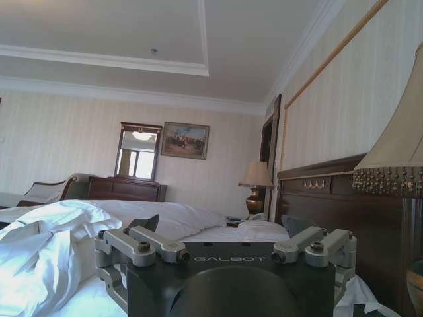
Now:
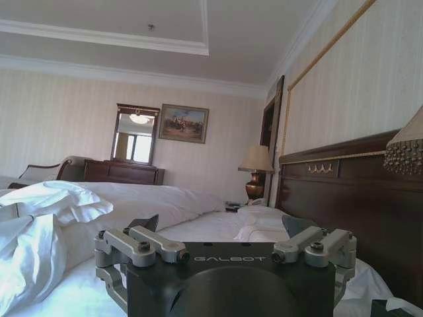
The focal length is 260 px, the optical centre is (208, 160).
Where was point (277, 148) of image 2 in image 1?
[276, 164]
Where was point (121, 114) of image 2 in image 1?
[124, 132]
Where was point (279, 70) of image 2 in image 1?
[276, 89]
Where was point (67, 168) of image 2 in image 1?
[72, 185]
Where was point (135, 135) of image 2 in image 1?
[137, 151]
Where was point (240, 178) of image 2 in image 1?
[240, 193]
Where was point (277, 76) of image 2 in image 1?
[274, 94]
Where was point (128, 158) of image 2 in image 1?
[131, 174]
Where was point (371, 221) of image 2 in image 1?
[360, 234]
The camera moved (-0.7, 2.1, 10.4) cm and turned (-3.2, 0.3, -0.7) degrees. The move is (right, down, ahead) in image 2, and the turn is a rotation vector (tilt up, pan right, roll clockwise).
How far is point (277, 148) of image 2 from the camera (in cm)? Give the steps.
In image 1: (276, 164)
Lens distortion: small
With the camera's turn undone = (276, 164) rotated by (3.2, -0.3, 0.7) degrees = (275, 150)
Parallax in x = 275 - 277 = -2 px, too small to triangulate
Depth by eye ≈ 298.9 cm
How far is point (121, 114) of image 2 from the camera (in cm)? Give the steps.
In image 1: (124, 132)
Lens distortion: small
With the camera's turn undone = (124, 132) rotated by (3.2, -0.3, 0.7) degrees = (122, 116)
Parallax in y = 116 - 114 = 2 px, too small to triangulate
Depth by eye ≈ 429.9 cm
